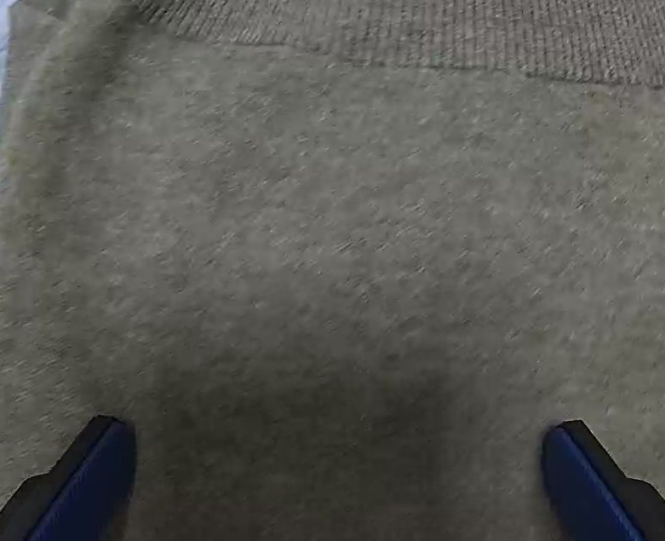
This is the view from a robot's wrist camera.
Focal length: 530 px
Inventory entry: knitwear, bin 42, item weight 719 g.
[request] In this photo, does point column 513, row 452 lie less than 6 centimetres from the point the shot was taken from?
[reply] no
[request] please estimate depth for the olive sweater at pixel column 416, row 223
In centimetres, please. Spell it out.
[reply] twelve centimetres
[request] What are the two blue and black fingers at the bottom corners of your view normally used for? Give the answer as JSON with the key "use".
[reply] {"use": "gripping and picking up objects"}
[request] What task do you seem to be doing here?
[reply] Handling or folding a garment
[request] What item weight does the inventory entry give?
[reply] The entry gives an item weight of 719 g.
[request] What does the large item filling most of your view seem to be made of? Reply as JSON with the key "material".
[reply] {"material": "knitted fabric"}
